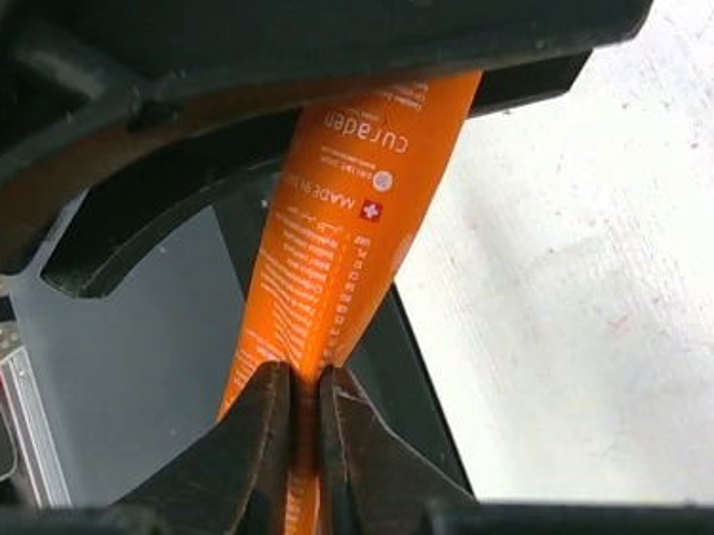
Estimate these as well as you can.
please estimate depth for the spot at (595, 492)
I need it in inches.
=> 16.3 in
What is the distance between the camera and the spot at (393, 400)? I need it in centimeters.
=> 49.7 cm
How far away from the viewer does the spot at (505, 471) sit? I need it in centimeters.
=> 44.9 cm
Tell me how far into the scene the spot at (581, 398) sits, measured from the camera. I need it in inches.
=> 16.3 in
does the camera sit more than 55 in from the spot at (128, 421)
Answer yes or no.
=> no
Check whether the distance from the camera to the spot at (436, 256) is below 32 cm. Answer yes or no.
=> no
